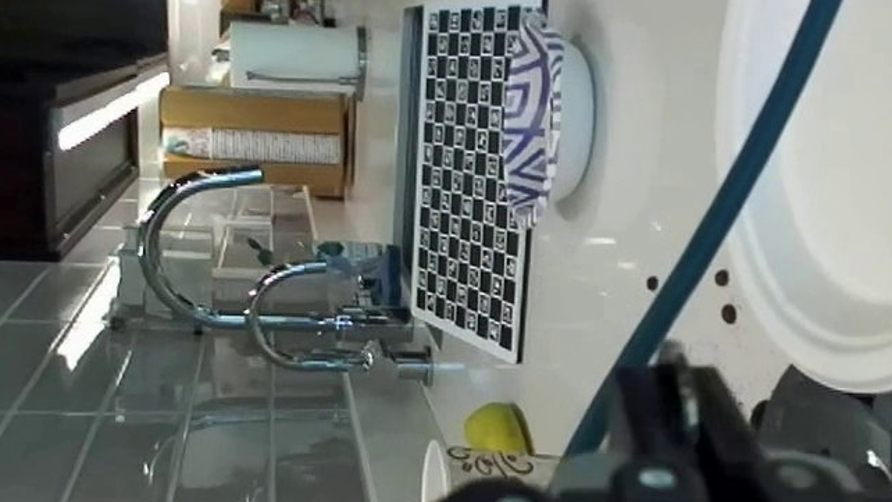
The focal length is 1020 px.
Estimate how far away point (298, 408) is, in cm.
134.4
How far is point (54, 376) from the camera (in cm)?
138.9
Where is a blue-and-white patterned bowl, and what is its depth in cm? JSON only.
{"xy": [542, 182], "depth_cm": 73.6}
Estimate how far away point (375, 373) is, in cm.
146.2
